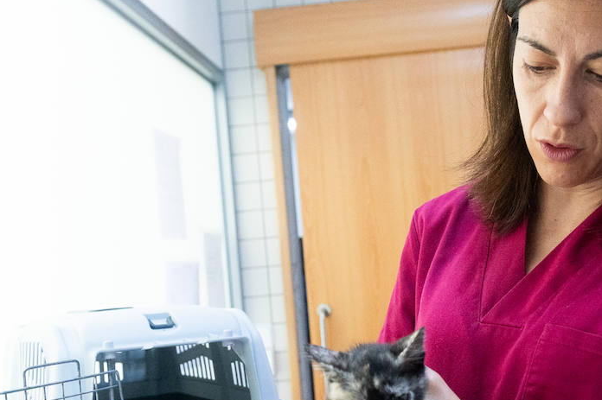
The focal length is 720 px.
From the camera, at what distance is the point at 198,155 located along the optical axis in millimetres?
3234

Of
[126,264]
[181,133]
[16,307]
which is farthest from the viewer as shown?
[181,133]

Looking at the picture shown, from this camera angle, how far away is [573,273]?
35.9 inches

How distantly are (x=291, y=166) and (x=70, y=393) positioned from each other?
7.83 ft

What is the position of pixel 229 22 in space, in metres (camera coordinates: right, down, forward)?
(-0.32, -0.82, 3.56)

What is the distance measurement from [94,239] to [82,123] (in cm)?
35

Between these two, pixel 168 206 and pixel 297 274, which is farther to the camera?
pixel 297 274

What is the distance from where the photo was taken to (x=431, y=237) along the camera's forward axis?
3.68ft

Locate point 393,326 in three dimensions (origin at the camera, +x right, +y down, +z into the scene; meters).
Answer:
(0.15, 0.20, 1.13)

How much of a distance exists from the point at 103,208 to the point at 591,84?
5.69 ft

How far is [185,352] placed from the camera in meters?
1.50

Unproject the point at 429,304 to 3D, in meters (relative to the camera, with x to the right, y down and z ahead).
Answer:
(0.19, 0.15, 1.02)

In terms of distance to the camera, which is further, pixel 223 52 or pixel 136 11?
pixel 223 52

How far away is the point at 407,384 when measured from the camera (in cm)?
78

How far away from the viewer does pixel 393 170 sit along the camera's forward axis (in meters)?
3.30

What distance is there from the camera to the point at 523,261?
99cm

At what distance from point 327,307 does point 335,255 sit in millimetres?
241

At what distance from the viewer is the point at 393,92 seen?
333 cm

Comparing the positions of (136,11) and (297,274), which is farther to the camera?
(297,274)

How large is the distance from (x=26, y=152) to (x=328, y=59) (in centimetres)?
169

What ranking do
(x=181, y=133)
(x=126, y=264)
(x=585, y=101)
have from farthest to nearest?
(x=181, y=133)
(x=126, y=264)
(x=585, y=101)

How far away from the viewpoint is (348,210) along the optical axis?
3.32 metres

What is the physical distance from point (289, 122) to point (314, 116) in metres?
0.17
